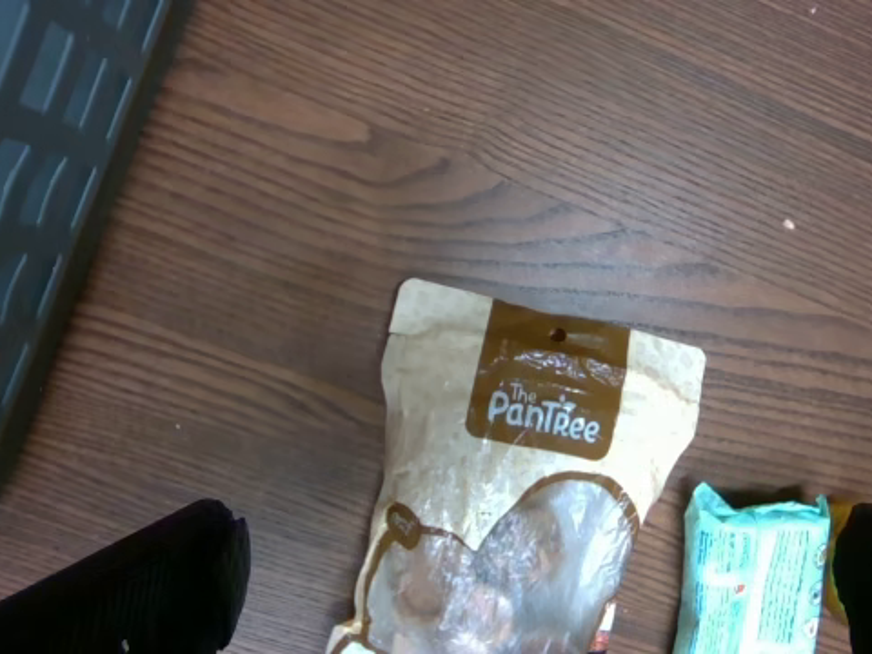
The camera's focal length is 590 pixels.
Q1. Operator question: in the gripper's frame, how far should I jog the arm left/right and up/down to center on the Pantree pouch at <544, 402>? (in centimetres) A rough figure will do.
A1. Right 1 cm, down 8 cm.

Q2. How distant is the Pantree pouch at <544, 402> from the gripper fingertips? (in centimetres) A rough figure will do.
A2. Approximately 17 cm.

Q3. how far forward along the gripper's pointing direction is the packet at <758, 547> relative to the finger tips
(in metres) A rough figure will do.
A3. Approximately 0.14 m.

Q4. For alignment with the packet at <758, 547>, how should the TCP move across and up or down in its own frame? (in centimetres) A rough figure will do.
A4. Right 12 cm, down 15 cm.

